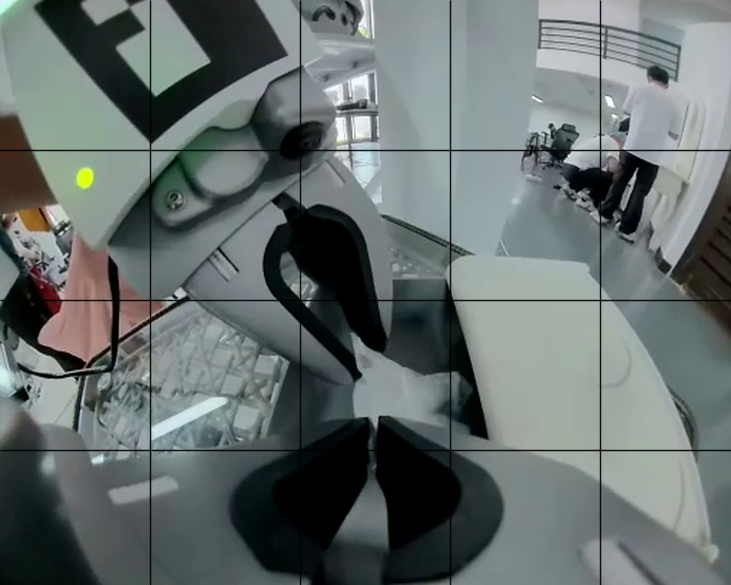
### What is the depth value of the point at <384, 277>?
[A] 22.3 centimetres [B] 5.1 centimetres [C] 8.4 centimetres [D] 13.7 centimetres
D

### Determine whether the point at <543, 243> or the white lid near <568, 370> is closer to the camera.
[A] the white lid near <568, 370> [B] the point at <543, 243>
A

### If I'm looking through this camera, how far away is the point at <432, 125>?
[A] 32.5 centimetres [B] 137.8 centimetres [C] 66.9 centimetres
A

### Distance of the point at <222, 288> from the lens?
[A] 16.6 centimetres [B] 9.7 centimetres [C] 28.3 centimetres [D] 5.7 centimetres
B

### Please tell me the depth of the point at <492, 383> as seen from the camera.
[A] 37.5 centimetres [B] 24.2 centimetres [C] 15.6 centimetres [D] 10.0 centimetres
D

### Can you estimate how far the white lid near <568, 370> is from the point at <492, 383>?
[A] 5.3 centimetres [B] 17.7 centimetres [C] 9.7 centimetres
A

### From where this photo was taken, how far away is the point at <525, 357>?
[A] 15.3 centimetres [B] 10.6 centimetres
B

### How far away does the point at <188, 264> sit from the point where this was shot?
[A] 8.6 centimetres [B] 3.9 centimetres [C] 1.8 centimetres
A

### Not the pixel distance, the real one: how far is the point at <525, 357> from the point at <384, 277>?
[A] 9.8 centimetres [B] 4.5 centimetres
A

